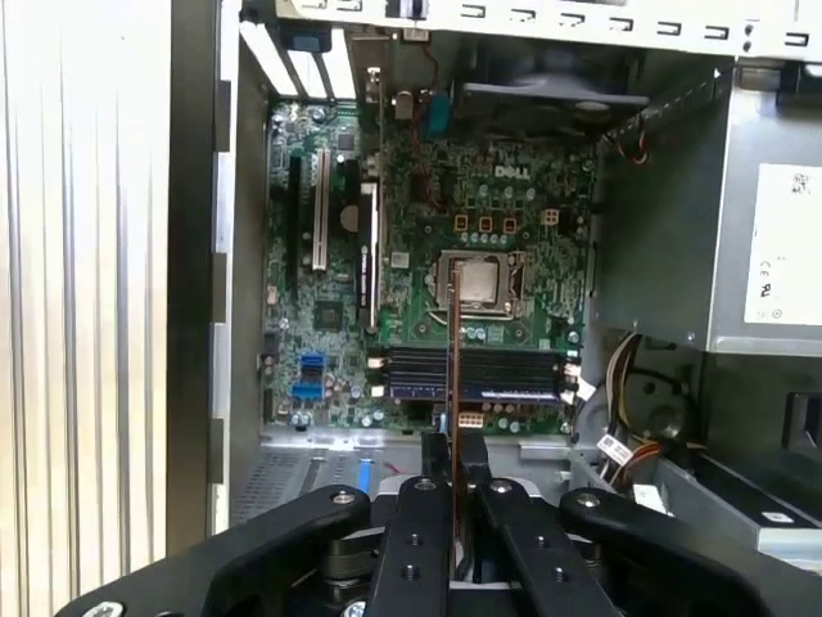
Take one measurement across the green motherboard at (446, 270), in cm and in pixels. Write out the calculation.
True size ≈ 24.3 cm
Edges: (266, 264), (584, 275)
Size in pixels = √((584 - 266)² + (275 - 264)²) = 318 px
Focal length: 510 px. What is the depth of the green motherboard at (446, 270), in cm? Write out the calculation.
Distance = focal length · true size / size in pixels = 510 · 24.3 / 318 = 39.0 cm
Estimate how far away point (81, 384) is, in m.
0.399
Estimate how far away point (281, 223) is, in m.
0.377
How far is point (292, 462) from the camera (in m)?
0.370
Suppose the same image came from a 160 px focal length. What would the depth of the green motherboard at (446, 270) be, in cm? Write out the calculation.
Distance = focal length · true size / size in pixels = 160 · 24.3 / 318 = 12.2 cm
